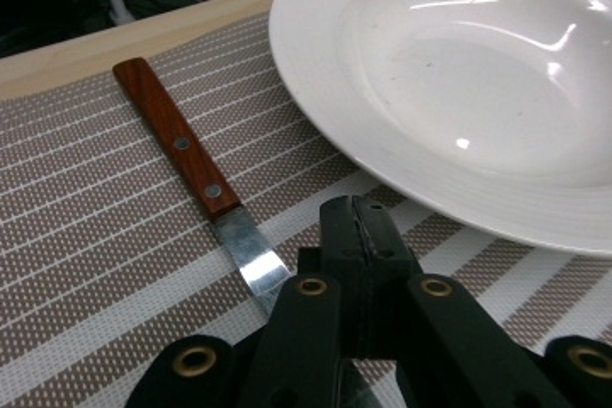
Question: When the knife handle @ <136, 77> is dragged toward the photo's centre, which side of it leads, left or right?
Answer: right

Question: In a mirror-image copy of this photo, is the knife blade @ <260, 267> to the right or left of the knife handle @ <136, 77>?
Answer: left

